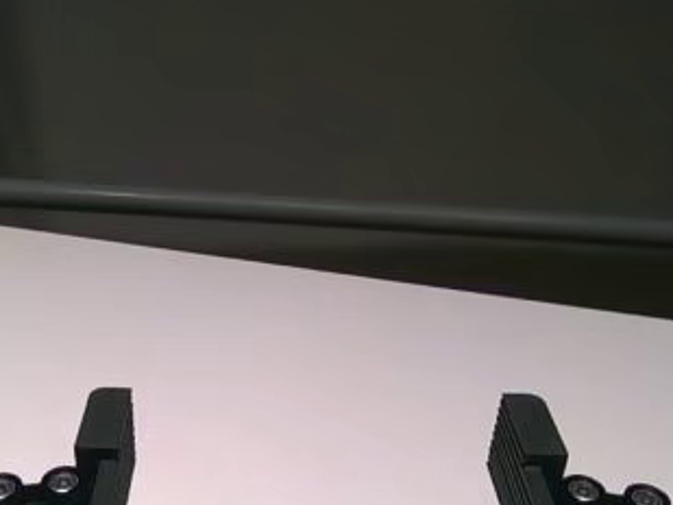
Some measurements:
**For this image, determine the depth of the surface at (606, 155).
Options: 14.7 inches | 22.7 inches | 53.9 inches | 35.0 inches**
35.0 inches

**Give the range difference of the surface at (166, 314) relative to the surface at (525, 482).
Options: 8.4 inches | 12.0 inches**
8.4 inches

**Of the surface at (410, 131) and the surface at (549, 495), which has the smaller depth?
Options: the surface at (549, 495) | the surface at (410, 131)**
the surface at (549, 495)

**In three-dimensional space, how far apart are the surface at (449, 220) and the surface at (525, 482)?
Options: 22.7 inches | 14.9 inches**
22.7 inches

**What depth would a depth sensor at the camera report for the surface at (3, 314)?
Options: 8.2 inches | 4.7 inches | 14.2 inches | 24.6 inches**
14.2 inches

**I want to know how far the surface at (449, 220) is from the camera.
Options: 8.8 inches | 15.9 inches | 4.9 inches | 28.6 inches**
28.6 inches

